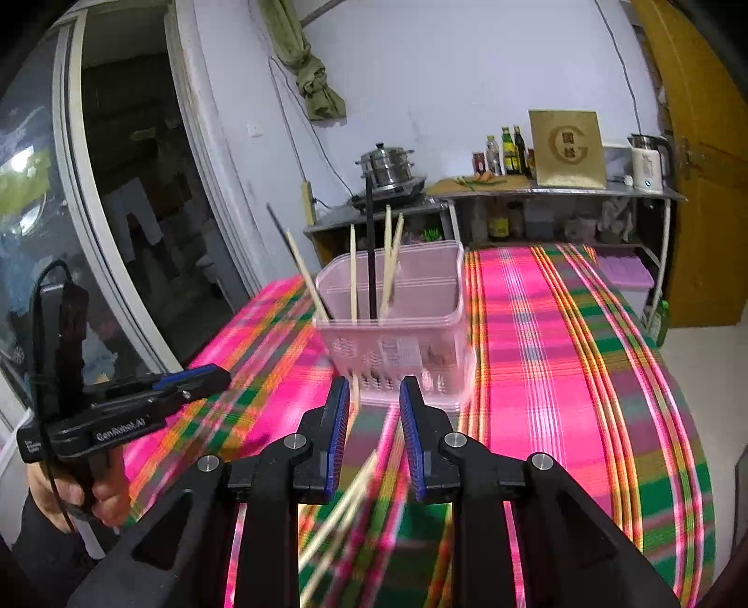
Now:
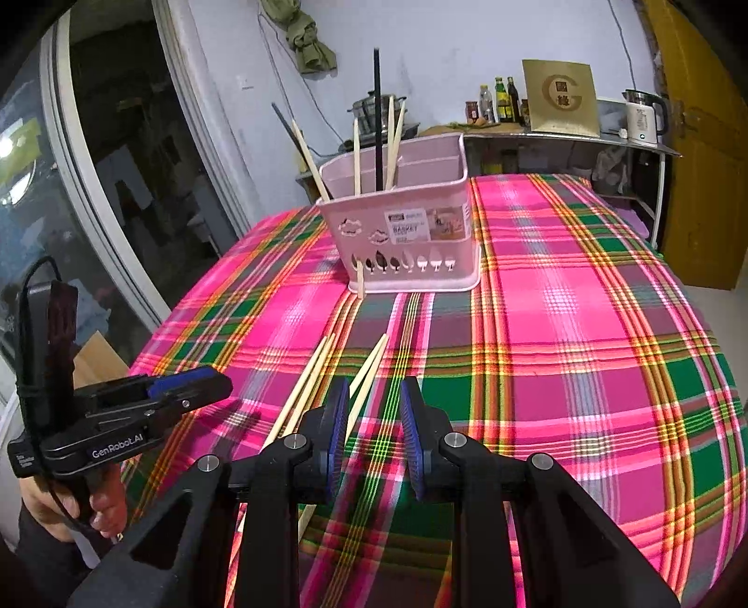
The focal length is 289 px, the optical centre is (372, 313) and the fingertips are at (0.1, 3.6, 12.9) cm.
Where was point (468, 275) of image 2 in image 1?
[459, 393]
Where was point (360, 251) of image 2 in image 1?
[355, 368]
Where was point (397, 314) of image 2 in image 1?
[388, 430]
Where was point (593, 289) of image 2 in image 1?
[581, 406]
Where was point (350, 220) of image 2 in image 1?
[345, 341]
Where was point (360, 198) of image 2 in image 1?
[354, 327]
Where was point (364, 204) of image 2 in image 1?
[358, 331]
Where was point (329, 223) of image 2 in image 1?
[326, 342]
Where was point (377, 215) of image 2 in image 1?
[371, 341]
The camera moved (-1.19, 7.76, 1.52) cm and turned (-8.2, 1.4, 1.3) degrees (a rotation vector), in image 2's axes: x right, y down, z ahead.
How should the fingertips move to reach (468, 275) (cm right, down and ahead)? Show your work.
Match in image 1: (459, 393)
Lens distortion: too large to triangulate
Depth ≈ 26.9 cm
Right of the camera ≈ 9.4 cm
Down from the camera ≈ -3.7 cm
From the fingertips = (right, down, depth) − fingertips = (9.4, -3.7, 26.9) − (0.1, 3.6, 12.9) = (9.3, -7.3, 14.0) cm
Would the fingertips close on that exact spot? no
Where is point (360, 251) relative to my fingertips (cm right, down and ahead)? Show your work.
Match in image 1: (355, 368)
Lens distortion: small
With the camera's turn undone = (355, 368) rotated by (8.2, -1.4, -1.3) degrees = (349, 326)
Parallax in y = 326 − 251 = 75 px
Pixels from centre = 326 − 313 = 13 px
Depth = (focal length × move down − pixels from centre × move ahead) ÷ parallax = (289 × 7.76 − 13 × 1.52) ÷ 75 = (2242.64 − 19.76) ÷ 75 = 2222.88 ÷ 75 = 29.6 cm
Right of the camera ≈ -1.2 cm
Down from the camera ≈ -6.5 cm
From the fingertips = (right, down, depth) − fingertips = (-1.2, -6.5, 29.6) − (0.1, 3.6, 12.9) = (-1.3, -10.1, 16.7) cm
Would the fingertips close on that exact spot? no
